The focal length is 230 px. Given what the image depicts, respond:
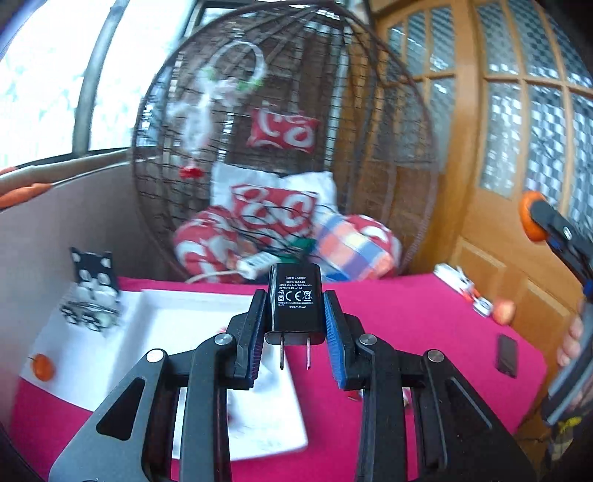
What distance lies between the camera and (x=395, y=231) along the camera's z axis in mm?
822

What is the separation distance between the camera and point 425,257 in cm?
83.2

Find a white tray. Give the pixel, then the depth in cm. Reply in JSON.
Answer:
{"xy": [178, 315], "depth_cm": 38.9}

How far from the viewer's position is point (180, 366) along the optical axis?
0.217 feet

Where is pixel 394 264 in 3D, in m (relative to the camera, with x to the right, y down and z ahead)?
(0.308, 0.067, 0.648)

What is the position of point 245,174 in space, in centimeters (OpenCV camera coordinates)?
(-21.5, -30.9, 98.7)

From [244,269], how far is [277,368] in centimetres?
28.6

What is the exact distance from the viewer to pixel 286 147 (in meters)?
0.990

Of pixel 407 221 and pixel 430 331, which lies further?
pixel 407 221

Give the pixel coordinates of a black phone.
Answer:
(507, 354)

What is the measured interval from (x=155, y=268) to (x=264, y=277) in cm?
75.4

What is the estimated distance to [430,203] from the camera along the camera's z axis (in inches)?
27.37

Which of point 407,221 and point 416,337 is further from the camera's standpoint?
point 407,221

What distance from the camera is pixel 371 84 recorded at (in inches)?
35.27

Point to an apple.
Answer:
[505,312]

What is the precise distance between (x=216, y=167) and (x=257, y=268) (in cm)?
57.2

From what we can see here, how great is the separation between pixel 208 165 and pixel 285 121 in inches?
15.61

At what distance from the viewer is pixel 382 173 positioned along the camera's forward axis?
3.028 feet

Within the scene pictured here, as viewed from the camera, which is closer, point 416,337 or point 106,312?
point 106,312

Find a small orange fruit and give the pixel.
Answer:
[42,367]

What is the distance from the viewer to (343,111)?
1.009 meters

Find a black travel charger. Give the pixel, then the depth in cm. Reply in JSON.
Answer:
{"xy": [295, 302], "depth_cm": 10.9}
